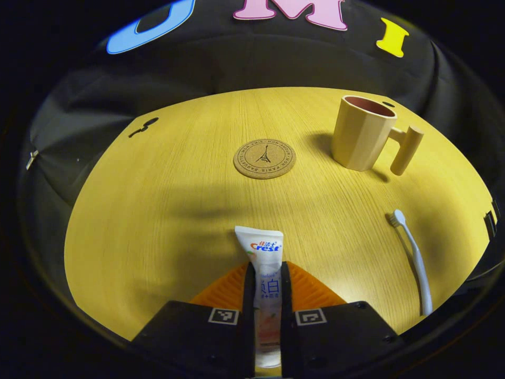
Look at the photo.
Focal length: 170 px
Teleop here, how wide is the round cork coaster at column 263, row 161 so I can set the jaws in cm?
~8.7 centimeters

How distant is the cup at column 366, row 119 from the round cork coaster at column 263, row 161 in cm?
~14.7 centimeters

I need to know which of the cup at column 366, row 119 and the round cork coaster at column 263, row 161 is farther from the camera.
the round cork coaster

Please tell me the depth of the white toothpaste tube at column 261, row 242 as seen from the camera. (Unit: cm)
~14.5 centimeters

